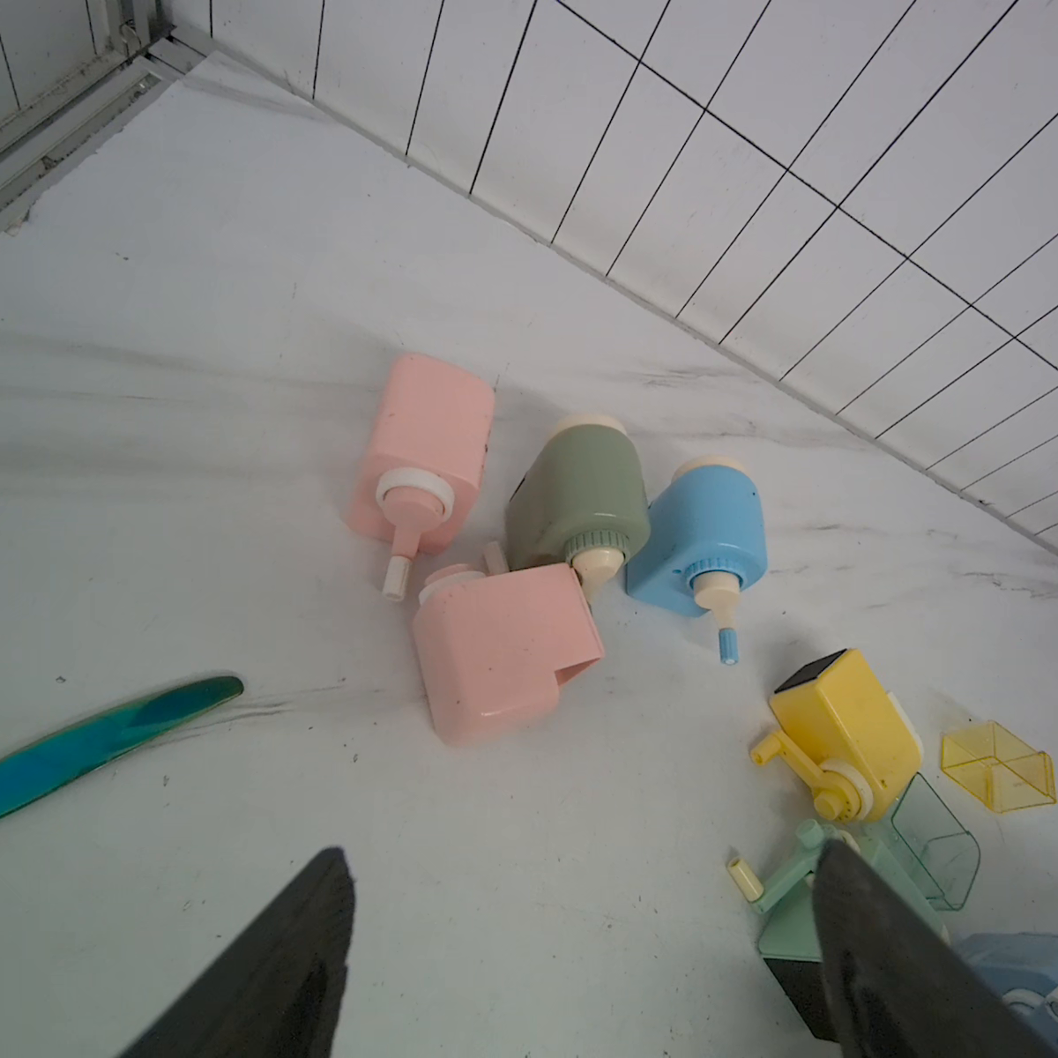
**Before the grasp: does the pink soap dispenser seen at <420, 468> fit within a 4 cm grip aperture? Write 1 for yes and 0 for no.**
0

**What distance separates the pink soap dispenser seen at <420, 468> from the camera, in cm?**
Around 26.2 cm.

